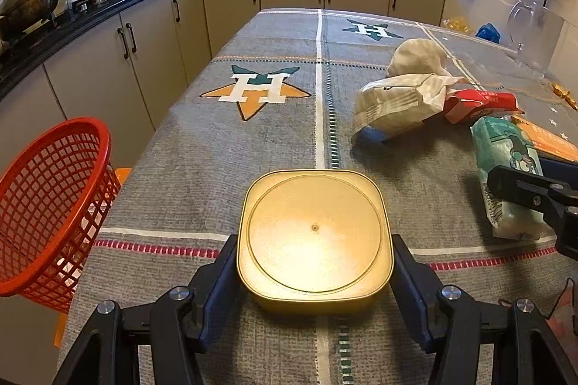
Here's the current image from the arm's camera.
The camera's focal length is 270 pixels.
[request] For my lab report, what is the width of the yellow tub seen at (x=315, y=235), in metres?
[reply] 0.062 m
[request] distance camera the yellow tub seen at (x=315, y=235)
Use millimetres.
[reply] 105 mm
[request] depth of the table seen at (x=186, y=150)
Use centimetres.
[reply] 17.9 cm
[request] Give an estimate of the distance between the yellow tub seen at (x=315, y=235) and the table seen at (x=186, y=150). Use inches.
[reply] 5.0 in
